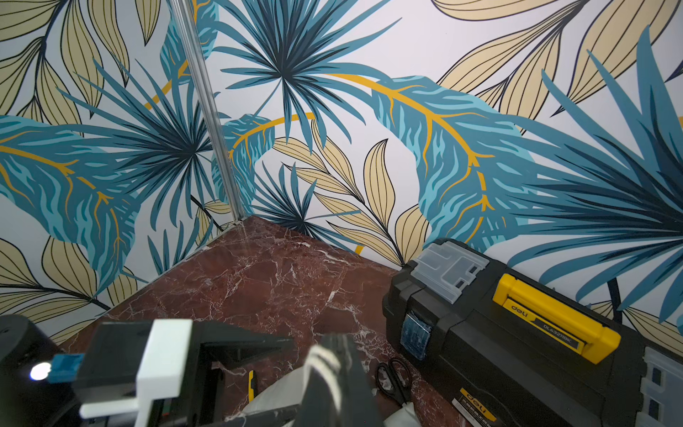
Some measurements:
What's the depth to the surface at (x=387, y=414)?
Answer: That's 41.7cm.
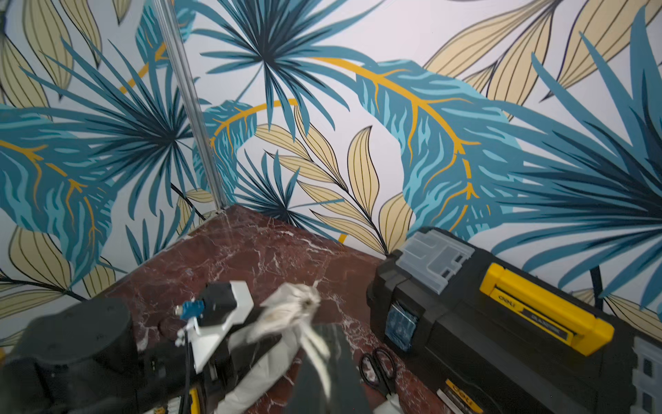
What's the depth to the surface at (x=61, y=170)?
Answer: That's 52.7cm.
